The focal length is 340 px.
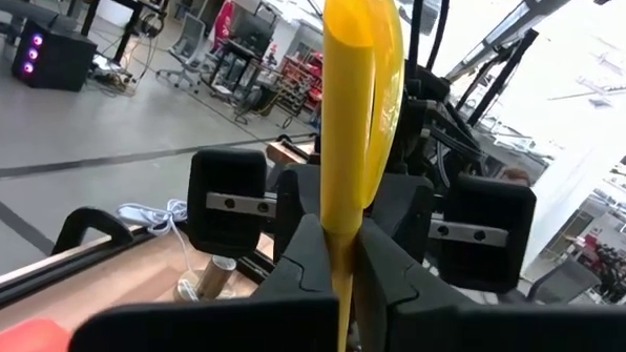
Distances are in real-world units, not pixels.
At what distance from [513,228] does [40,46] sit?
3.640 m

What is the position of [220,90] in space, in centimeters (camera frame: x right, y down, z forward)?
(-141.2, -129.5, 519.6)

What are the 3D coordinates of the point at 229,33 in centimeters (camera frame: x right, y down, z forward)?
(-121.2, -207.9, 495.6)

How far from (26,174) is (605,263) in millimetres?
5687

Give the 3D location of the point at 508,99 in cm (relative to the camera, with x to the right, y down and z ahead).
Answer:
(248.7, -97.2, 425.8)

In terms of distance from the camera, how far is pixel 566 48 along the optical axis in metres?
3.626

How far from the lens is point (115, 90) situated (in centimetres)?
381.3

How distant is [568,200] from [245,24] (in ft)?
15.864

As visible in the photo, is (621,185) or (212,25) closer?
(621,185)

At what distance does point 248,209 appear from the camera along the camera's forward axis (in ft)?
0.645

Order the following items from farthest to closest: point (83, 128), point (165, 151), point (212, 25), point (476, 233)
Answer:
point (212, 25) > point (165, 151) > point (83, 128) > point (476, 233)

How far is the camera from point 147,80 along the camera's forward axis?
4737 mm

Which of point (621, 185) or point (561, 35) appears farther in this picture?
point (621, 185)

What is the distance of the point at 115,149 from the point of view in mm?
2693

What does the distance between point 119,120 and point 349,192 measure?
12.028 feet

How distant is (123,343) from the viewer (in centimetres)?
3.5

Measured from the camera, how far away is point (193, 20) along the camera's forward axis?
189.07 inches

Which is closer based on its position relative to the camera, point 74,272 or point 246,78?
point 74,272

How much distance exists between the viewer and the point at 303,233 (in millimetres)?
92

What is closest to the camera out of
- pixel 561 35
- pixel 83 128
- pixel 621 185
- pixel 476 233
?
pixel 476 233

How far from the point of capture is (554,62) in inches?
150.97

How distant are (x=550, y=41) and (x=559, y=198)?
5.932 ft

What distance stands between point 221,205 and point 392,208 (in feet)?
0.318
